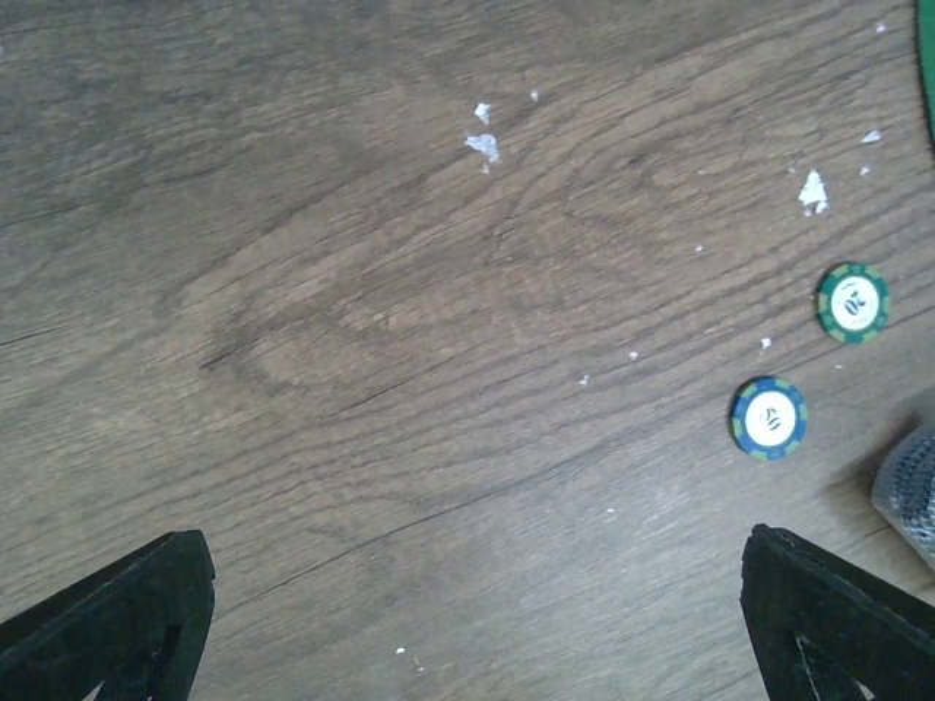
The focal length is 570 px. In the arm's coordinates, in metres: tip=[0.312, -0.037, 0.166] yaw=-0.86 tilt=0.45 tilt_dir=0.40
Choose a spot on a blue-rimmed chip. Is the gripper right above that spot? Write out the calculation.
Blue-rimmed chip: at (770, 412)
Where the gripper would land: (425, 431)
Offset right in the image ≈ 0.166 m
Offset up in the image ≈ 0.003 m
Image right, in the arm's axes = (cos(yaw), sin(yaw)) = (cos(-0.86), sin(-0.86)) = (0.652, -0.758)
Image up, in the arm's axes = (-sin(yaw), cos(yaw)) = (0.758, 0.652)
Move = offset right * image right + offset up * image up = 0.166 * (0.652, -0.758) + 0.003 * (0.758, 0.652) = (0.111, -0.124) m
Goal = tip + move = (0.312, -0.037) + (0.111, -0.124) = (0.423, -0.161) m
Distance to move = sqrt(0.111^2 + (-0.124)^2) = 0.166 m
Lined up (within 0.02 m)? 0.166 >= 0.02, so no
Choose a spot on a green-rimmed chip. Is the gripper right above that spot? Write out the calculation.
Green-rimmed chip: at (852, 292)
Where the gripper would land: (425, 431)
Offset right in the image ≈ 0.211 m
Offset up in the image ≈ 0.061 m
Image right, in the arm's axes = (cos(yaw), sin(yaw)) = (cos(-0.86), sin(-0.86)) = (0.652, -0.758)
Image up, in the arm's axes = (-sin(yaw), cos(yaw)) = (0.758, 0.652)
Move = offset right * image right + offset up * image up = 0.211 * (0.652, -0.758) + 0.061 * (0.758, 0.652) = (0.184, -0.120) m
Goal = tip + move = (0.312, -0.037) + (0.184, -0.120) = (0.496, -0.157) m
Distance to move = sqrt(0.184^2 + (-0.120)^2) = 0.220 m
Lined up (within 0.02 m)? 0.220 >= 0.02, so no
